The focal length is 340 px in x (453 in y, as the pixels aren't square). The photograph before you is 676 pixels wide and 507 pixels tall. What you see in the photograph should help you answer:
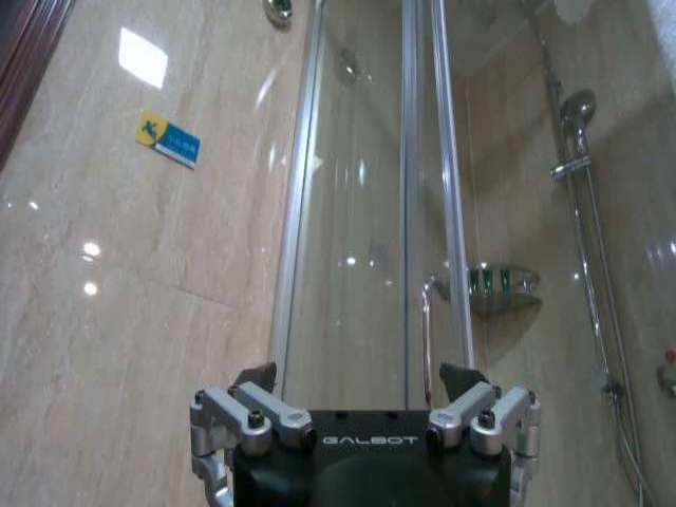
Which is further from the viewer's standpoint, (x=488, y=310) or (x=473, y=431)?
(x=488, y=310)

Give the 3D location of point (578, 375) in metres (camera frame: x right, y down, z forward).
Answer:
(0.704, 0.262, 1.014)

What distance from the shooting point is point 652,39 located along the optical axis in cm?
106.5

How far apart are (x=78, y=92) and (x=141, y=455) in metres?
0.53

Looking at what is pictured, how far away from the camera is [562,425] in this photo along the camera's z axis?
101.5 cm

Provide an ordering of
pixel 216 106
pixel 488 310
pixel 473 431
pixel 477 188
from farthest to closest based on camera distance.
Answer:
1. pixel 477 188
2. pixel 488 310
3. pixel 216 106
4. pixel 473 431

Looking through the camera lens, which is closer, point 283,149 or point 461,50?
point 283,149

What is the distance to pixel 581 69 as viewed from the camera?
120.9 centimetres

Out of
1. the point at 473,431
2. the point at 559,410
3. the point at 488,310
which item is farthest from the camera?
the point at 488,310

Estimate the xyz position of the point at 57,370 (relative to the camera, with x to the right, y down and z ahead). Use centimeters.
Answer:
(-45.5, 13.5, 54.7)

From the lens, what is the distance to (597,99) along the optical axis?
1.15 m

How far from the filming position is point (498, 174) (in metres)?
1.41

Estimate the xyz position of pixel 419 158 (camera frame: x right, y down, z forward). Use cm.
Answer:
(12.7, -12.1, 55.8)

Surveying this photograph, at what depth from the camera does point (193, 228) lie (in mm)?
733

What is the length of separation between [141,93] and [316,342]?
0.54 m

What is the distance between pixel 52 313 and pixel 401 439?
2.162 ft

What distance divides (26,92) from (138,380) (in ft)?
1.38

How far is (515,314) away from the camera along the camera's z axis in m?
1.22

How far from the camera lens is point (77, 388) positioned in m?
0.56

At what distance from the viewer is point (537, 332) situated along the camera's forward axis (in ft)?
3.76

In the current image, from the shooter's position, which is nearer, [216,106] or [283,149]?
[216,106]

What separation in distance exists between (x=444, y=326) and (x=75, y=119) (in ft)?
2.35

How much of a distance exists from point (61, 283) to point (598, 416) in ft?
4.21
